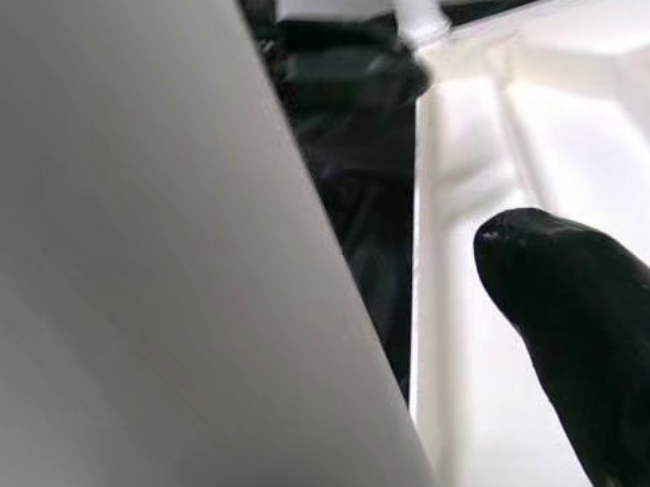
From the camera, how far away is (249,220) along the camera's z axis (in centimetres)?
6.4

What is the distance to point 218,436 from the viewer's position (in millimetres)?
74

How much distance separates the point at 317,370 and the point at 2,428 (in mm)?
46

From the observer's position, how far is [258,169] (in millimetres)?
65

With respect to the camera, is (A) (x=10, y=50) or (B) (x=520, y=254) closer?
(A) (x=10, y=50)

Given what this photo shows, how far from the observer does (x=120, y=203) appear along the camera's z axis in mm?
62

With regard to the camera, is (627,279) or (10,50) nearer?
(10,50)

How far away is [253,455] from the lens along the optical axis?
0.08 m

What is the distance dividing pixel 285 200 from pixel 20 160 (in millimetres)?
31

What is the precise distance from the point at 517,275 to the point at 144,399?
0.06 m

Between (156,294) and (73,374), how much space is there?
1.5 cm

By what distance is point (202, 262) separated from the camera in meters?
0.06

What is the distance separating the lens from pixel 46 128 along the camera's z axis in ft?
0.20

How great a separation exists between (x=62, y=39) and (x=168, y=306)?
1.31 inches

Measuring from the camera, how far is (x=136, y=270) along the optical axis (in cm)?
6.3

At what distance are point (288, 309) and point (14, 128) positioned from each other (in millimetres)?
39

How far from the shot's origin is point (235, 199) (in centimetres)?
6.3

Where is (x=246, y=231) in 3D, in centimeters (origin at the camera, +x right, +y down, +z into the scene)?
(-0.9, -0.1, 6.4)

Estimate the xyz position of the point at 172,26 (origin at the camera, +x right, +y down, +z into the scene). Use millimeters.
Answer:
(-18, -25, 61)

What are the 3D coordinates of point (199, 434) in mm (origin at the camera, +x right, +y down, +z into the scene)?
(-17, 25, 73)
